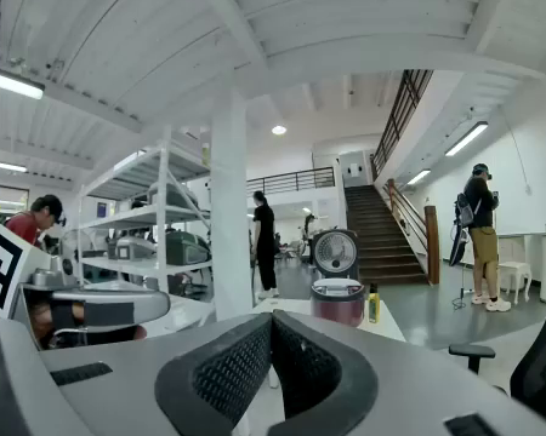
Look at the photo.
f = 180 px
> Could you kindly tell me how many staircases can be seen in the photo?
One staircase
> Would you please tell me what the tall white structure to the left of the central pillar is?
It is a white shelving unit with items on its shelves.
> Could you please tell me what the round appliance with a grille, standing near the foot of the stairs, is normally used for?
Blowing air to cool people
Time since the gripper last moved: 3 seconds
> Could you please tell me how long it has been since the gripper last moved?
It has been 3 seconds since the gripper last moved.
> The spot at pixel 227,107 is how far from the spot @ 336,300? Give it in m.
1.74
